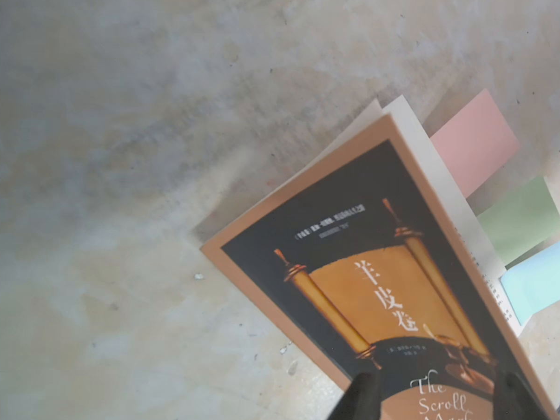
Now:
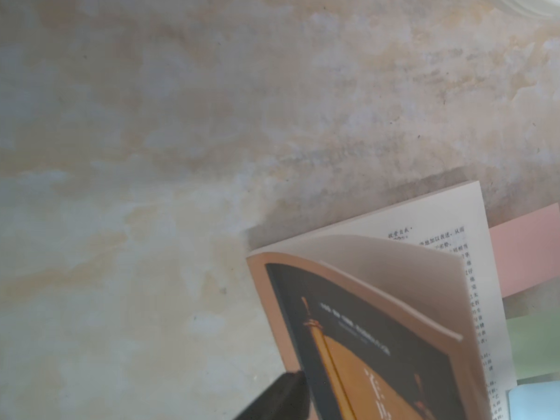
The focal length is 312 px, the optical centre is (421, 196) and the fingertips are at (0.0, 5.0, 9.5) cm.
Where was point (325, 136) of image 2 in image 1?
[155, 105]
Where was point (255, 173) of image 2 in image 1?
[88, 172]
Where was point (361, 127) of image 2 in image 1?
[196, 81]
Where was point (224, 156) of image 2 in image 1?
[40, 166]
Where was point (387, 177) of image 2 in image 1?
[253, 126]
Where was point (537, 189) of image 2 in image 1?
[431, 86]
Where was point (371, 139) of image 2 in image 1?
[214, 91]
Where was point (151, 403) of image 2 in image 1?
out of view
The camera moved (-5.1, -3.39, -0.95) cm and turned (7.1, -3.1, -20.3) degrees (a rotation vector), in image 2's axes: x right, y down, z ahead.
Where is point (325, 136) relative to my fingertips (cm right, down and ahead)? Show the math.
In image 1: (155, 105)
Lens distortion: small
Without the rotation = (155, 105) rotated by (-7.1, 3.1, 20.3) degrees = (230, 72)
Shift in x = 230 − 325 = -95 px
Pixels from centre = 230 − 421 = -191 px
Depth = (focal length × move right − pixels from centre × move ahead) / shift = (312 × (-5.1) − (-191) × (-0.95)) / (-95) = (-1591.2 − 181.45) / (-95) = -1772.65 / (-95) = 18.7 cm
Right of the camera ≈ -5.8 cm
Down from the camera ≈ -3.3 cm
From the fingertips = (right, down, depth) − fingertips = (-5.8, -3.3, 18.7) − (0.0, 5.0, 9.5) = (-5.8, -8.3, 9.2) cm
Between the fingers? no
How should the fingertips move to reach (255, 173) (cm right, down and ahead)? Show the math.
In image 1: (88, 172)
Lens distortion: small
Without the rotation = (88, 172) rotated by (-7.1, 3.1, 20.3) degrees = (149, 107)
Shift in x = 149 − 255 = -106 px
Pixels from centre = 149 − 421 = -272 px
Depth = (focal length × move right − pixels from centre × move ahead) / shift = (312 × (-5.1) − (-272) × (-0.95)) / (-106) = (-1591.2 − 258.4) / (-106) = -1849.6 / (-106) = 17.4 cm
Right of the camera = (x − centre x) × depth / focal length = (255 − 421) × 17.4 / 312 = -9.3 cm
Down from the camera = (y − centre y) × depth / focal length = (173 − 196) × 17.4 / 312 = -1.3 cm
From the fingertips = (right, down, depth) − fingertips = (-9.3, -1.3, 17.4) − (0.0, 5.0, 9.5) = (-9.3, -6.3, 7.9) cm
Between the fingers? no
